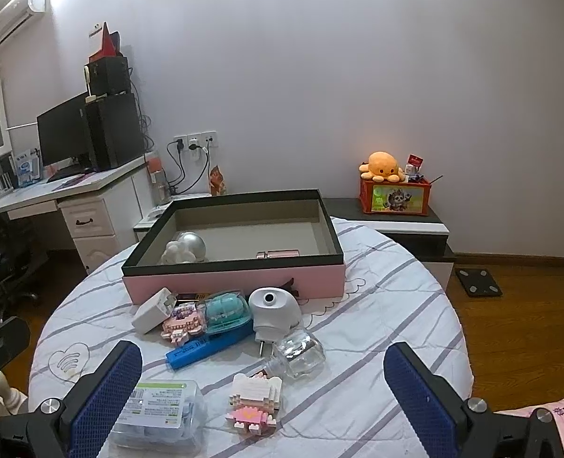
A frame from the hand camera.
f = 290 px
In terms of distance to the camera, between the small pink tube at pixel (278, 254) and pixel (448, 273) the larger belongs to pixel (448, 273).
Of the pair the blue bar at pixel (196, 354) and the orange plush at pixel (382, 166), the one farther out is the orange plush.
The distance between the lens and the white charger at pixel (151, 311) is 292 millimetres.
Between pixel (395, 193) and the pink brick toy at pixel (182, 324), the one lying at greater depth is pixel (395, 193).
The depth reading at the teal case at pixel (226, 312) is 280 millimetres.
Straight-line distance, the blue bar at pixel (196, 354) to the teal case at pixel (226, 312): 55 millimetres.
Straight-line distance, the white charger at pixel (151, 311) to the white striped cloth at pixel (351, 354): 221 millimetres.
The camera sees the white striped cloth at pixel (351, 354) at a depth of 264 millimetres.
